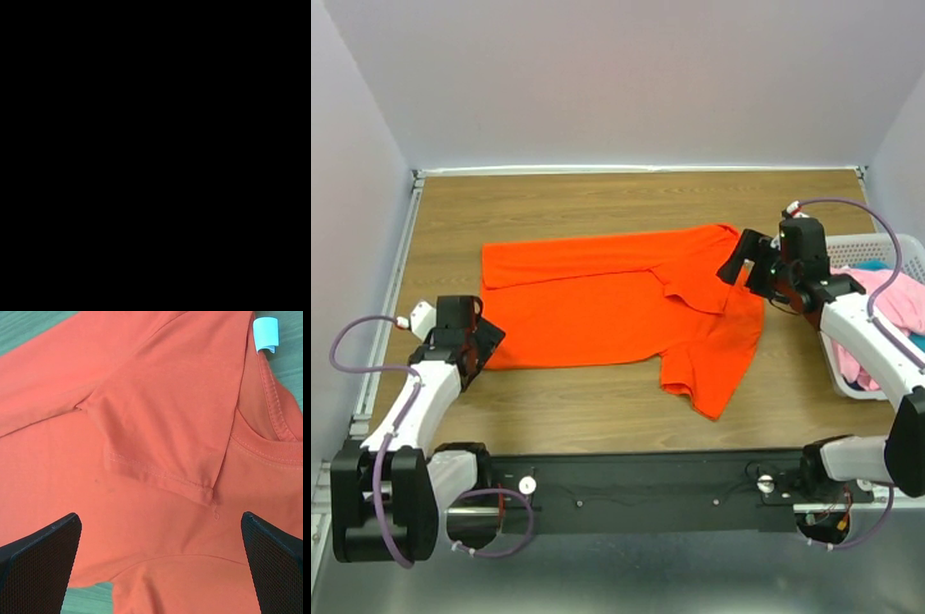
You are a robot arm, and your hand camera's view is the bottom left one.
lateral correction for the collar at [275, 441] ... Right.
